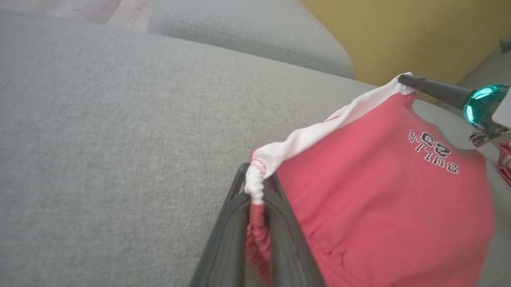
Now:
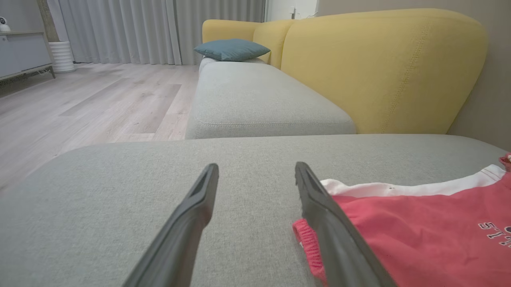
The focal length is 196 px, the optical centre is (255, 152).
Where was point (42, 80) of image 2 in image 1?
out of view
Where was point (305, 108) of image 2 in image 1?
[309, 36]
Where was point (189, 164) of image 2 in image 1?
[153, 66]
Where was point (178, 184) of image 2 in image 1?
[133, 95]
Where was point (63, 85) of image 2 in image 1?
out of view
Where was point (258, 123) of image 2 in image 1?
[251, 39]
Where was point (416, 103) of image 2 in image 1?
[427, 64]
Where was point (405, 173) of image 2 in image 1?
hidden
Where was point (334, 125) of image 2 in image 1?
[335, 67]
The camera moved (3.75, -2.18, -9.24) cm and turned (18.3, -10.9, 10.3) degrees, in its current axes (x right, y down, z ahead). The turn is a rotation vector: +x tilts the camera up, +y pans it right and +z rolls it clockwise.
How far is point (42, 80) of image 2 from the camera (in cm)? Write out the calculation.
In image 1: out of view, so can't triangulate
Depth ≈ 200.5 cm
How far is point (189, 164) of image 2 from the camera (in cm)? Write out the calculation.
In image 1: (153, 66)
Lens distortion: small
With the camera's turn undone = (153, 66) rotated by (-18.3, 10.9, -10.3) degrees = (195, 150)
Disparity in y = 150 − 164 = -14 px
Pixels from centre = 150 − 152 = -2 px
Depth = (focal length × move down − pixels from centre × move ahead) ÷ disparity = (196 × (-2.18) − (-2) × (-9.24)) ÷ (-14) = (-427.28 − 18.48) ÷ (-14) = -445.76 ÷ (-14) = 31.8 cm
